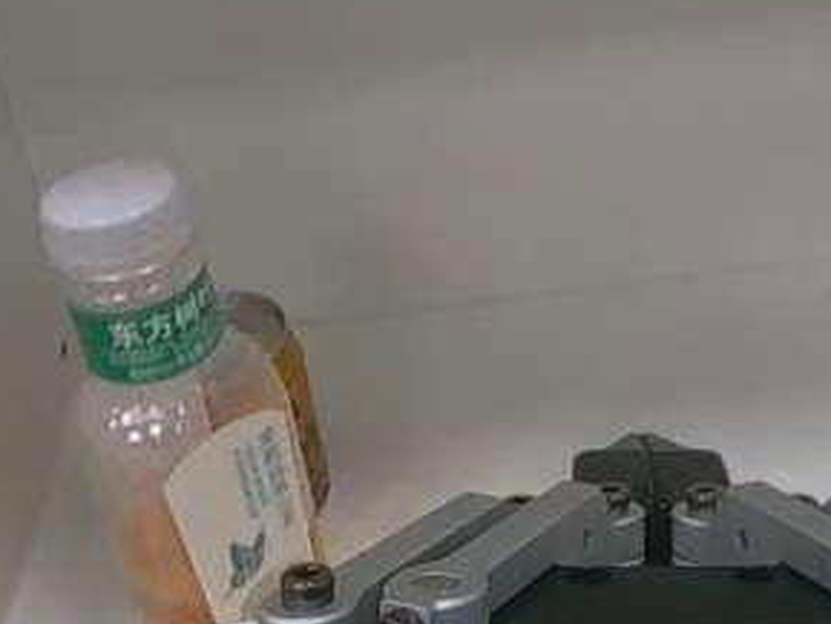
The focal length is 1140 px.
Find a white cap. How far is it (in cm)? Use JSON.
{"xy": [113, 219], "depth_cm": 30.1}
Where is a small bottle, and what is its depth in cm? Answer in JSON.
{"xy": [185, 421], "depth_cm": 33.1}
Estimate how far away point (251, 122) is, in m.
0.514
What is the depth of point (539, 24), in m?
0.511
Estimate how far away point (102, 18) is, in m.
0.478
